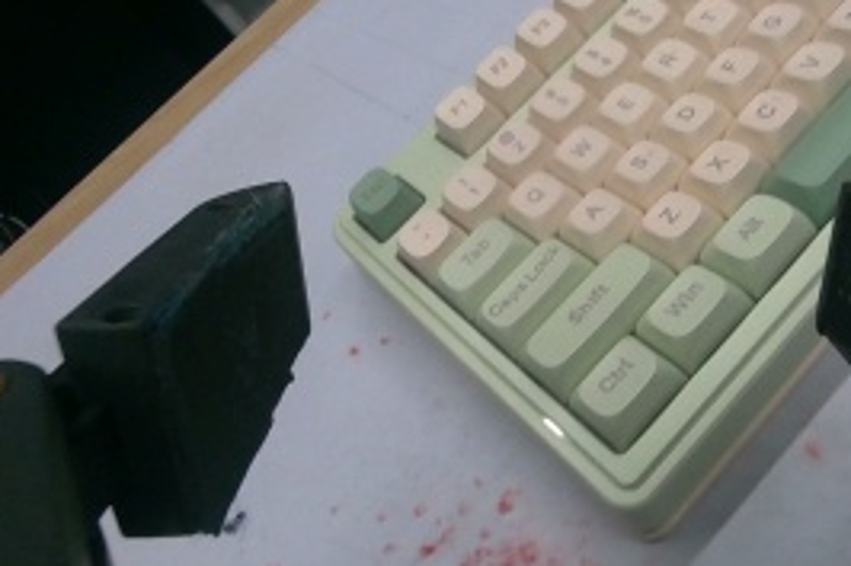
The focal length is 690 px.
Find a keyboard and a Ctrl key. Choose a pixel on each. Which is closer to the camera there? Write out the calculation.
Keyboard: at (804, 39), depth ≈ 19.0 cm
Ctrl key: at (625, 391), depth ≈ 15.1 cm
Compare the depths: 15.1 < 19.0
Closer: Ctrl key
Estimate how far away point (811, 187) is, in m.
0.16
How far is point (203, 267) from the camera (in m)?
0.08
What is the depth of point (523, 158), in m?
0.20
